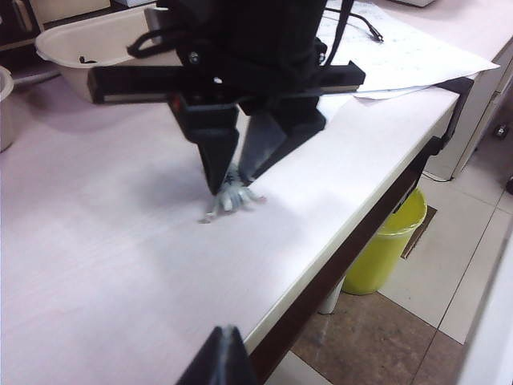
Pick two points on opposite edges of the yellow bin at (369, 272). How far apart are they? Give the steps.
Physical span ≈ 33.6 cm
Edges: (353, 294), (424, 197)
Span in pixels = √((424 - 353)² + (294 - 197)²) = 120 px
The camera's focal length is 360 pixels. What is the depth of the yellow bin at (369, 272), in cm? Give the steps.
Depth = focal length × physical span / span in pixels = 360 × 33.6 / 120 = 100.8 cm
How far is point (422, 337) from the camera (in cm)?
95.5
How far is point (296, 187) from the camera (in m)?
0.280
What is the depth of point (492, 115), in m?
1.267
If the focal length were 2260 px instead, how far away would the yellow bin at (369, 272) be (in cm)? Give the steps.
Depth = focal length × physical span / span in pixels = 2260 × 33.6 / 120 = 632.8 cm
